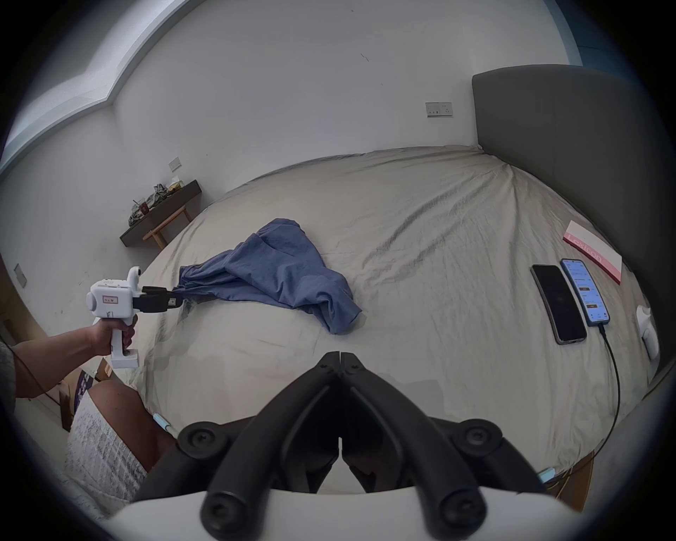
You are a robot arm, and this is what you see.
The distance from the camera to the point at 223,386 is 9.8 inches.
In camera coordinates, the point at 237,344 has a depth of 12.0 inches.
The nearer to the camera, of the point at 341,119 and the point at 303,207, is the point at 303,207.
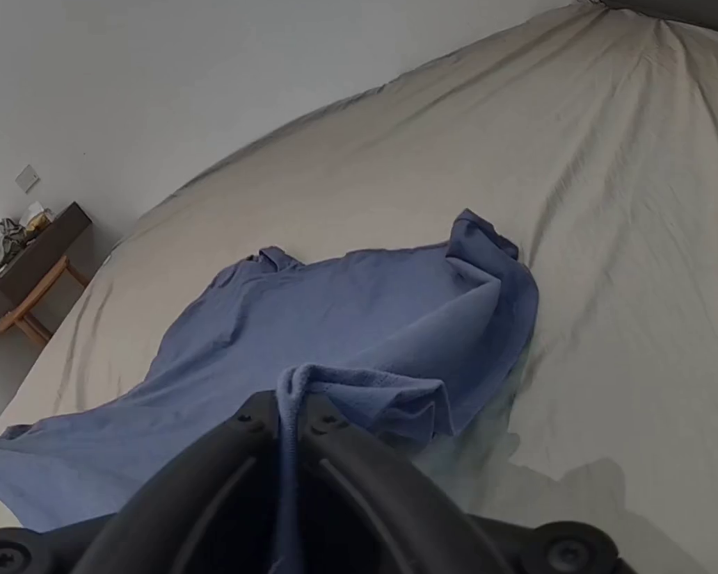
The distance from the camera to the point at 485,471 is 11.9 inches.
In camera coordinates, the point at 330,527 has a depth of 3.2 inches.
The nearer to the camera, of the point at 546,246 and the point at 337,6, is the point at 546,246.
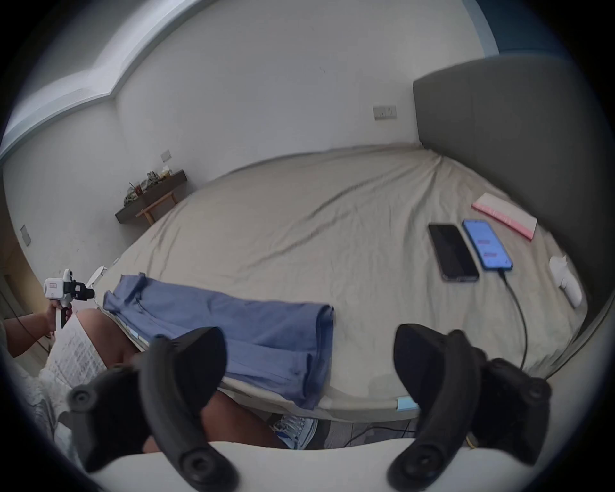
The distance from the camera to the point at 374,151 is 38.0 inches.
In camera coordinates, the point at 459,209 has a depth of 14.5 inches.
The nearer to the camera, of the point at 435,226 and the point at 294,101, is the point at 435,226.
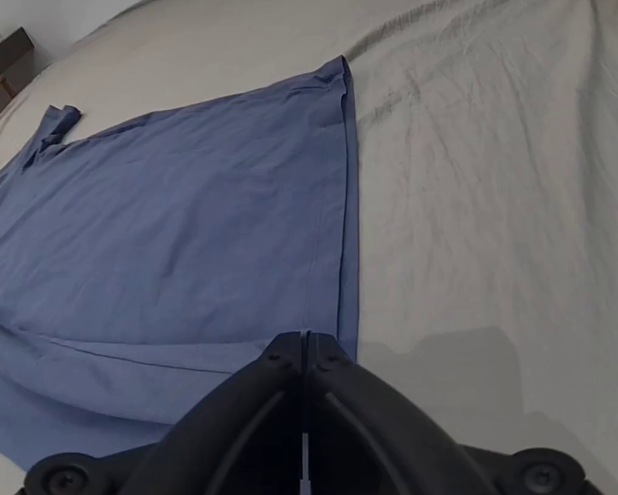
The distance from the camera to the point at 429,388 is 5.9 inches.
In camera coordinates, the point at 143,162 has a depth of 12.7 inches.
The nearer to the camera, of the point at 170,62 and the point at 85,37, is the point at 170,62.
